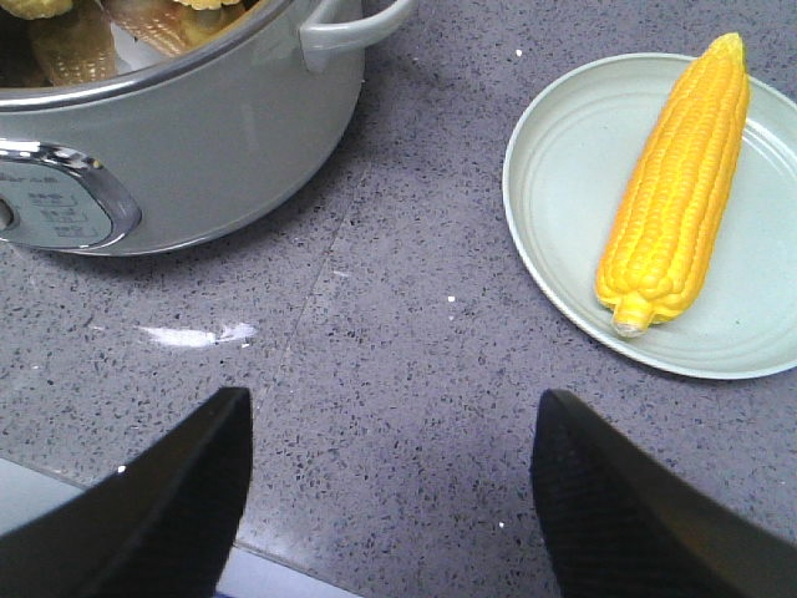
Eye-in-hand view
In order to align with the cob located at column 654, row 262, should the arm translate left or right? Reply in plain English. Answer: To line up with the cob located at column 654, row 262, the gripper must shift right.
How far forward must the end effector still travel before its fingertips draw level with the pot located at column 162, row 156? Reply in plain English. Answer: The forward offset of the pot located at column 162, row 156 from the gripper's fingertips along the gripper's pointing direction is 14.9 cm.
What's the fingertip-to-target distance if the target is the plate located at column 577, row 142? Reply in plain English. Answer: The straight-line distance between the gripper tips and the plate located at column 577, row 142 is 29.1 cm.
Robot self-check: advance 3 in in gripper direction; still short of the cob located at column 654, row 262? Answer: yes
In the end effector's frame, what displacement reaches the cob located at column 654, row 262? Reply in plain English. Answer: In the end effector's own frame, reaching the cob located at column 654, row 262 takes a move of 12.2 cm to the right, 2.6 cm down and 17.3 cm forward.
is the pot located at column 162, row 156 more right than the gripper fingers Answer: no
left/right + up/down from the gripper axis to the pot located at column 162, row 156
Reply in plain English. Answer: The alignment correction needed for the pot located at column 162, row 156 in the gripper's own frame is 9.3 cm to the left and 2.8 cm up.
